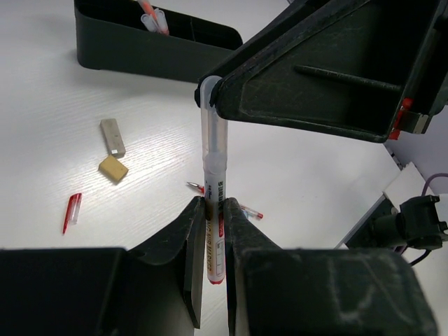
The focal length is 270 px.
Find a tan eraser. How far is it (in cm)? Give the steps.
Position in the image: (113, 168)
Edges: (104, 161), (122, 177)
Size in the image = √((122 − 104)² + (177 − 161)²) = 24 px
Actual size ≈ 3.2 cm
Depth = focal length × actual size / size in the image = 270 × 3.2 / 24 = 36.0 cm
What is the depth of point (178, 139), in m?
0.437
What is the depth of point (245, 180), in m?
0.470
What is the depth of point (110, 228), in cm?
34.5
